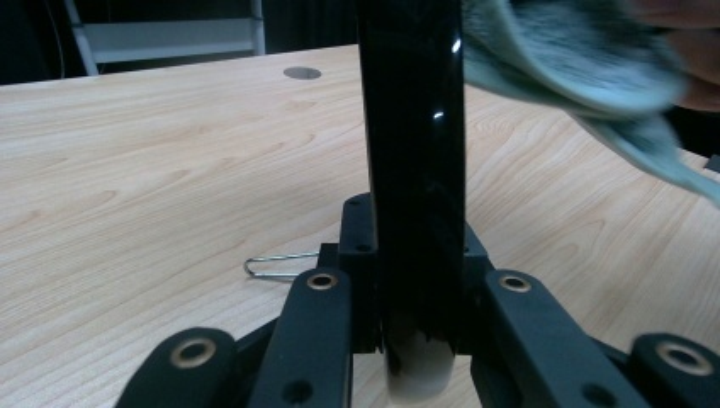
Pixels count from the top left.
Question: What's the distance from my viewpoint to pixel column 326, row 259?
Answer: about 9.5 cm

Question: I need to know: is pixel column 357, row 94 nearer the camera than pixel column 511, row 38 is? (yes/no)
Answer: no

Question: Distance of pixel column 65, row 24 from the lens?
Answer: about 139.1 cm

